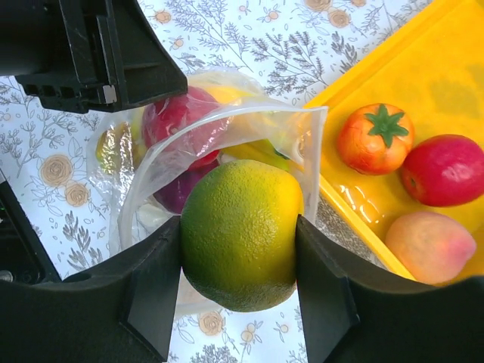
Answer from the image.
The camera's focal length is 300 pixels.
Width across the tomato at (x=375, y=139), please. Reply in plain English. Best guess: 2.7 inches.
Guess how far the red fruit at (x=442, y=170) is from the lens. Reply in plain English. It's about 11.4 inches away.
What's the distance from my viewpoint to the tomato at (x=375, y=139)? Reply in plain English. Its depth is about 11.5 inches.
how far is it the peach at (x=432, y=245) to the tomato at (x=375, y=139)
Reply in plain English. They're about 4.4 inches apart.
